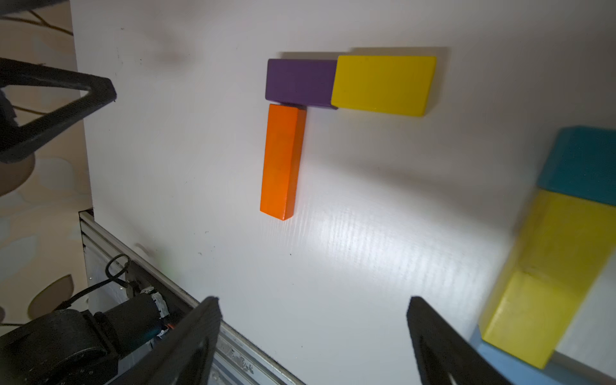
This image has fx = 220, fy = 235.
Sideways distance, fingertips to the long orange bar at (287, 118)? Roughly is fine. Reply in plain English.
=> Measured sideways from the fingers, the position of the long orange bar at (287, 118) is 0.02 m to the left.
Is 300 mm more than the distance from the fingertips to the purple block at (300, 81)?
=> yes
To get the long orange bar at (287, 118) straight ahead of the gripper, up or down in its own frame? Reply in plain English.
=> In the end effector's frame, pointing straight at the long orange bar at (287, 118) requires the gripper to move up.
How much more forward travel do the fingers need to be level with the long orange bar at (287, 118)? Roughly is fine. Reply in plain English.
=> Along the gripper's pointing direction, the long orange bar at (287, 118) lies ahead of the fingertips by 0.12 m.
